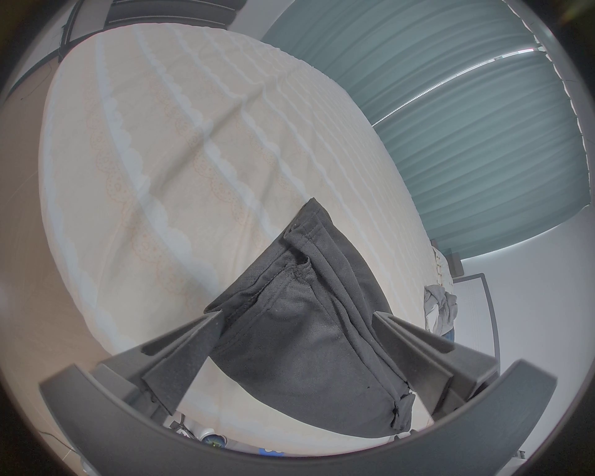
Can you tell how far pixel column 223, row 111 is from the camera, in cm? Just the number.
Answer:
15.1
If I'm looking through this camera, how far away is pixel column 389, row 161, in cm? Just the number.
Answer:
81.4
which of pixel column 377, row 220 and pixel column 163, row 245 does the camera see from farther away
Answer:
pixel column 377, row 220
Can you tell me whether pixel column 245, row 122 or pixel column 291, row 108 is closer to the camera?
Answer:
pixel column 245, row 122
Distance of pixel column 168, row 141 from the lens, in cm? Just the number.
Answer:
10.5
